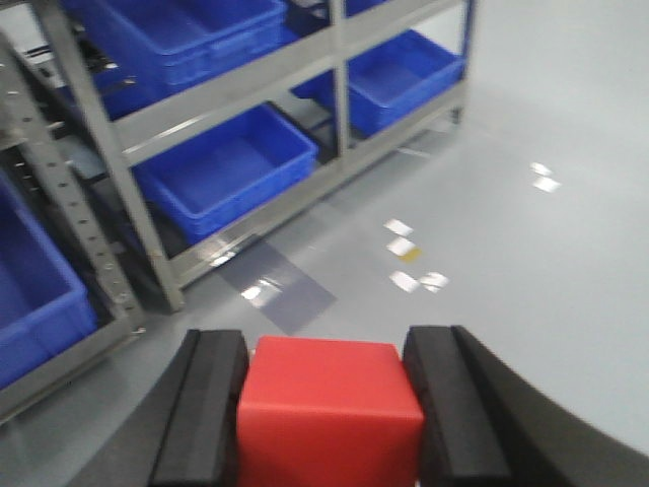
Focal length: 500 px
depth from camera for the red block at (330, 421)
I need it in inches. 3.8
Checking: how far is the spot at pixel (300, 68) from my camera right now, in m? 1.265
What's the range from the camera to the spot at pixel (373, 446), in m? 0.098
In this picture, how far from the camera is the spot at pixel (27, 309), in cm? 116.7
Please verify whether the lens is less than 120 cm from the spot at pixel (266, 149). no
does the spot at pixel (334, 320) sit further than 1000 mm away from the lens yes
